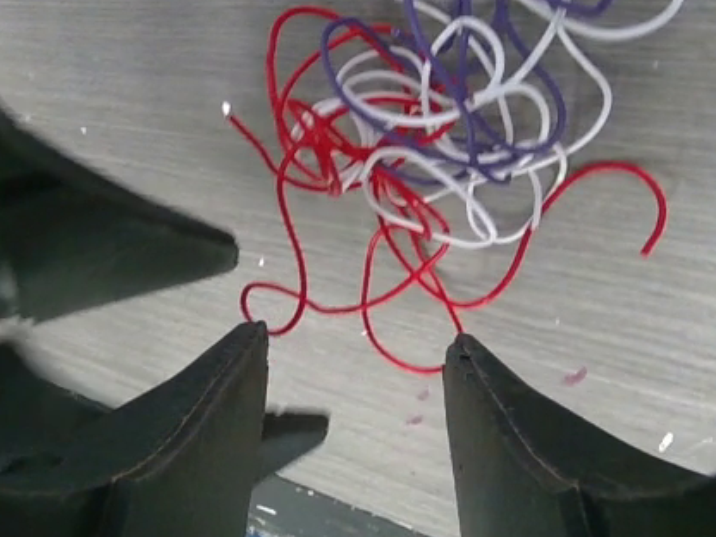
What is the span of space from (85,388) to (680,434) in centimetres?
32.1

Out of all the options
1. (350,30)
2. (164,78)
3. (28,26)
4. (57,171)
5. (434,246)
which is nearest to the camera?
(57,171)

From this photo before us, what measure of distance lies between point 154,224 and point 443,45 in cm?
9.6

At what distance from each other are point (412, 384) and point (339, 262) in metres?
0.06

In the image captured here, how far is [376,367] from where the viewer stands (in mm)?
266

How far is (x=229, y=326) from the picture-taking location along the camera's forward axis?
299mm

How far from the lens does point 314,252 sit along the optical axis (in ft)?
0.82

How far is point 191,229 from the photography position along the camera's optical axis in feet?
0.67

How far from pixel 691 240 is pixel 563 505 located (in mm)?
143

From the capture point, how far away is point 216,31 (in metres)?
0.22

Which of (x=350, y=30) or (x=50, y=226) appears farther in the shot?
(x=350, y=30)

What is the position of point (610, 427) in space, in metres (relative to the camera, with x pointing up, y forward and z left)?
(-0.053, 0.225, -0.085)

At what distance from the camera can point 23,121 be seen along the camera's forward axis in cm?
29.7

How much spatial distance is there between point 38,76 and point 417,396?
0.665 ft

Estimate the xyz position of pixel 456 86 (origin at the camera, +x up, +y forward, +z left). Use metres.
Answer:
(0.051, 0.189, -0.028)

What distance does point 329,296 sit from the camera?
0.849 ft

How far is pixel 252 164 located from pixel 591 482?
0.648ft

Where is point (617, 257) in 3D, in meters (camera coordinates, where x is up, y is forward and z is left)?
(0.003, 0.194, -0.075)

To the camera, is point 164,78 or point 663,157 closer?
point 663,157

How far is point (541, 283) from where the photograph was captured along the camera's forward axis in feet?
0.69

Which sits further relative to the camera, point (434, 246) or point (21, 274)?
point (434, 246)

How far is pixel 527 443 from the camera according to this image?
8.4 cm

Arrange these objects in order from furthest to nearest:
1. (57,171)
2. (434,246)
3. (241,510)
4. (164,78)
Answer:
(164,78) → (434,246) → (57,171) → (241,510)
